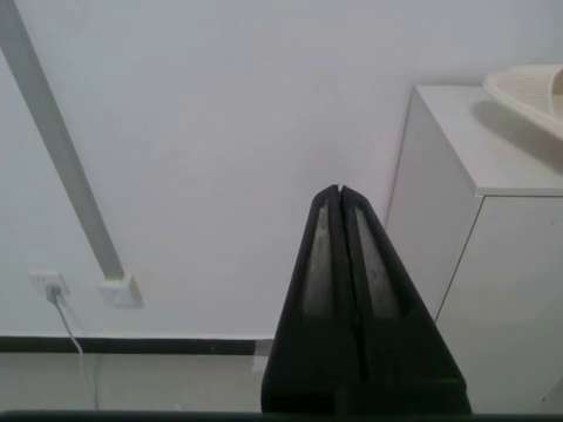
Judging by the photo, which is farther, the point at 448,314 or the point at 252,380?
the point at 252,380

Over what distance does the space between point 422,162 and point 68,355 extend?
101.6 centimetres

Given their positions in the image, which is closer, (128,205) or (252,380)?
(128,205)

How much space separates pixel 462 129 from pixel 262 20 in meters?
0.289

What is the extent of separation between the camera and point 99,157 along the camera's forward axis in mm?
645

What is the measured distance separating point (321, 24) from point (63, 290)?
77.8 cm

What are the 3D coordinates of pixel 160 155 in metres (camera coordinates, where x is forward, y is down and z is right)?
(0.637, -0.090, -0.196)

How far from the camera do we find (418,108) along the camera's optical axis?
51.0cm

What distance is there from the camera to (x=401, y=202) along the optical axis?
59.1 centimetres

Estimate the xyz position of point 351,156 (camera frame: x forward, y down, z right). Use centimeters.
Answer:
(61.7, -8.9, 11.3)

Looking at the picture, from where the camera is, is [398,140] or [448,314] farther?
[398,140]

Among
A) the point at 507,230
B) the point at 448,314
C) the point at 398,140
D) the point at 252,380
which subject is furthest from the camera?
the point at 252,380

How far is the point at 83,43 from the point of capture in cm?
53.6

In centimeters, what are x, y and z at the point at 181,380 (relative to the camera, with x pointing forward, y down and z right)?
(96.5, 42.2, -24.8)

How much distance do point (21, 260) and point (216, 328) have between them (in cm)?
43.6

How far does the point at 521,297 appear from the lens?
15.92 inches

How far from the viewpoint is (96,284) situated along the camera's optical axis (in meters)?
0.846

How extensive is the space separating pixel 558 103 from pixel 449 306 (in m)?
0.233

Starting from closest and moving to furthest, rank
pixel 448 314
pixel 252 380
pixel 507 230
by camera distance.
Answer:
pixel 507 230 < pixel 448 314 < pixel 252 380

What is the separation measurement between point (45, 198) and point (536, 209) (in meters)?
0.755

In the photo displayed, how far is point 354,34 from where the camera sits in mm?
504

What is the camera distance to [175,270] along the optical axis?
81.3 cm

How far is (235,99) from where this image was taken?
1.866 feet
